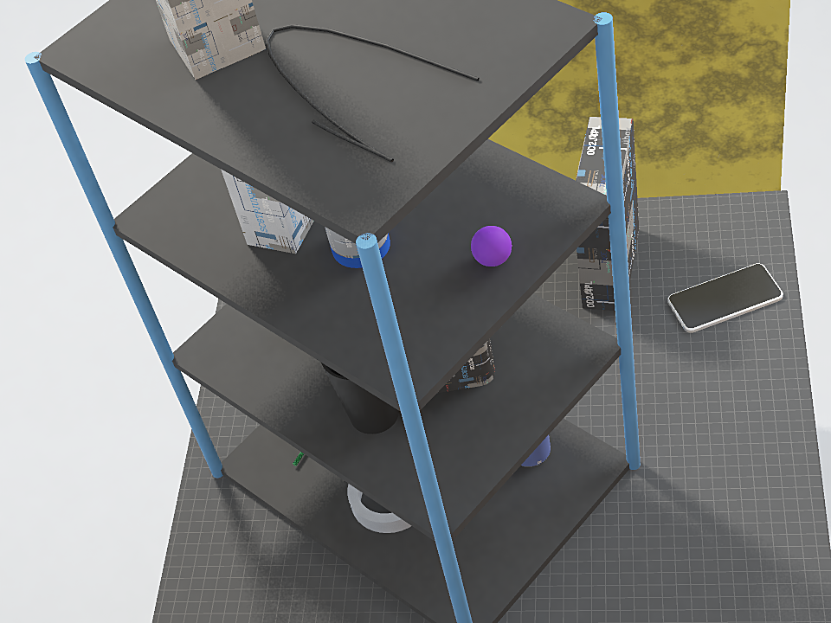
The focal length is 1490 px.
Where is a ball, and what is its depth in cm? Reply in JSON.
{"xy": [491, 246], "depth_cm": 143.1}
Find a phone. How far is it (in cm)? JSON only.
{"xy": [724, 298], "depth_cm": 198.8}
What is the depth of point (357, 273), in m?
1.48
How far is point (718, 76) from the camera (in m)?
2.17
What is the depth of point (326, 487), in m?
1.88
